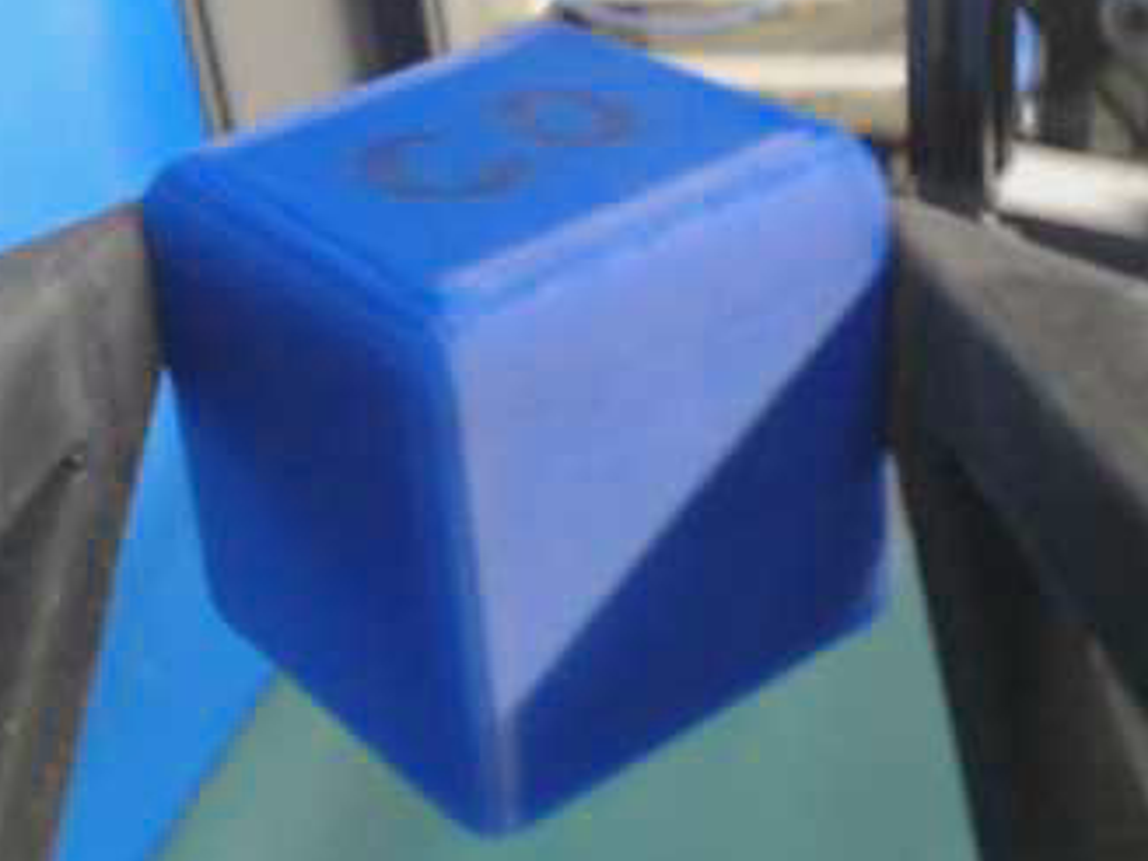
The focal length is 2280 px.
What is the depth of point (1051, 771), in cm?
12.5
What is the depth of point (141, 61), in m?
0.625
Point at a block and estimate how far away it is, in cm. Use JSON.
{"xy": [519, 428], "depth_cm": 13.0}
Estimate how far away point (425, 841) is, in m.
0.659
